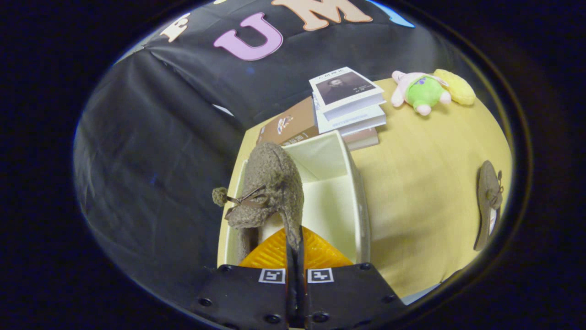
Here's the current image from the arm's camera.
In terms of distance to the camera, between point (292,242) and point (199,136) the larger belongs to point (199,136).
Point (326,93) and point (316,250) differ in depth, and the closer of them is point (316,250).
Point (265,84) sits 67.7 centimeters from the camera.
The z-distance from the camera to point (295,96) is 74.8 centimeters.
